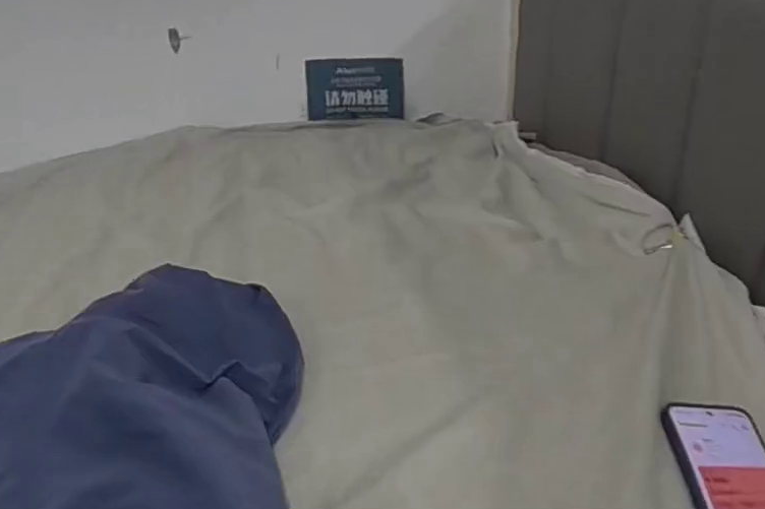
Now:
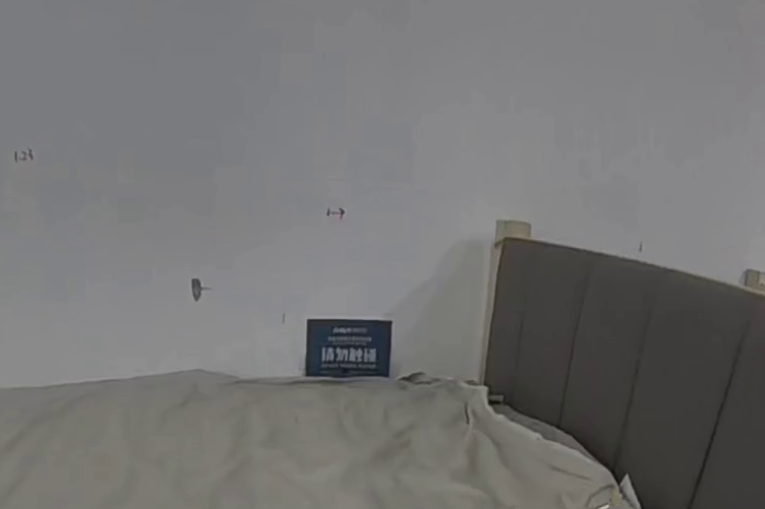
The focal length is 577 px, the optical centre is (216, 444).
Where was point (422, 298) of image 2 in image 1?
[435, 35]
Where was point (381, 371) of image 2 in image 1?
[395, 113]
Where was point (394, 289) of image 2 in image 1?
[401, 26]
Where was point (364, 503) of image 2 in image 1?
[378, 235]
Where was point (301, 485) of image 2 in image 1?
[302, 220]
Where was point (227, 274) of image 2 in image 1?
[207, 20]
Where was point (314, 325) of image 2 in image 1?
[314, 67]
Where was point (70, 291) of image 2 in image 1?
[34, 64]
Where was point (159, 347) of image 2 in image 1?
[140, 109]
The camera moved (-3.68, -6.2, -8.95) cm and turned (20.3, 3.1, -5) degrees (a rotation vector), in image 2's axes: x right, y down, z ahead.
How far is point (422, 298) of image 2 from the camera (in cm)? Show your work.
In image 1: (435, 35)
Lens distortion: too large to triangulate
Depth by eye ≈ 111.2 cm
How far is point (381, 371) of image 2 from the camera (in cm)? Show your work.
In image 1: (395, 113)
Lens distortion: too large to triangulate
Depth by eye ≈ 117.3 cm
